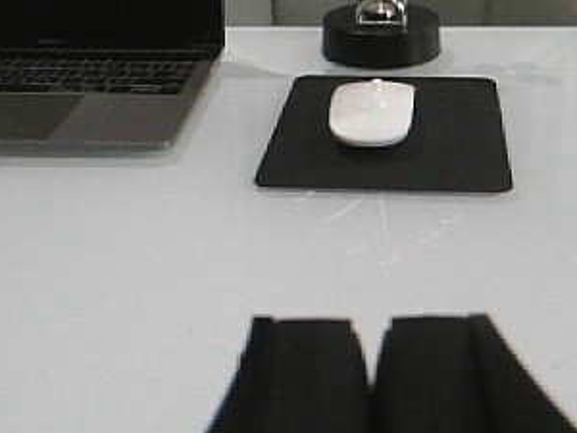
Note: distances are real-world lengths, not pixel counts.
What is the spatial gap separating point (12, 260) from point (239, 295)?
0.132 m

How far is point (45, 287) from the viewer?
504mm

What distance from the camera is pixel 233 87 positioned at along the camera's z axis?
758 millimetres

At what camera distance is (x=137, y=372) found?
1.433ft

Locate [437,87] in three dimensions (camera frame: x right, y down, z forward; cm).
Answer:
(11.8, -10.2, 73.8)

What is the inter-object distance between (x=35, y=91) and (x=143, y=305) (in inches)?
12.23

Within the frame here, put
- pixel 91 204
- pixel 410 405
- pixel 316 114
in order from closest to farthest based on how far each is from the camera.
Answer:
pixel 410 405 → pixel 91 204 → pixel 316 114

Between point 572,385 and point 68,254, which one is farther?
point 68,254

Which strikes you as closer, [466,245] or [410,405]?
[410,405]

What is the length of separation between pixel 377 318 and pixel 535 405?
14.52 inches

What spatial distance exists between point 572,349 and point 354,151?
24.0cm

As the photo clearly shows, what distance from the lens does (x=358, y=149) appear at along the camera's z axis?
2.086ft

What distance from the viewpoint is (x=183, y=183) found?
23.82 inches

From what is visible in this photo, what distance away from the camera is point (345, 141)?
0.624 m

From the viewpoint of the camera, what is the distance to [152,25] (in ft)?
2.690

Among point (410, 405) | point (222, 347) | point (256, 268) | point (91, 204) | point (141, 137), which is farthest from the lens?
point (141, 137)

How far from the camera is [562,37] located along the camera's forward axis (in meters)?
0.839

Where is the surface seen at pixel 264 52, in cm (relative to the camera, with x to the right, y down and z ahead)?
(-2.1, -14.4, 82.9)

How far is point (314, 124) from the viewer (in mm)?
678

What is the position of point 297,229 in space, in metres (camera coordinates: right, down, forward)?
(0.005, 0.008, 0.546)

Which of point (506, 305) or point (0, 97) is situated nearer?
point (506, 305)

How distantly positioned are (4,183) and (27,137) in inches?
2.09

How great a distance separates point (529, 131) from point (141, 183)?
0.269 metres
